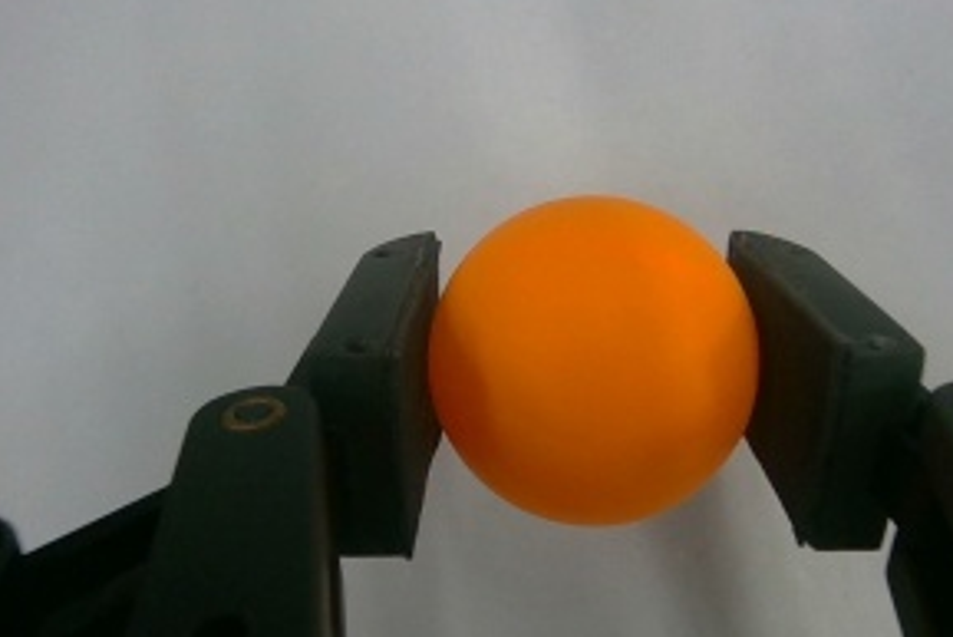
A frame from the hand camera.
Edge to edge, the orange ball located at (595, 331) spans 4.2 cm.
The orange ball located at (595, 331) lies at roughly 8.7 cm from the camera.
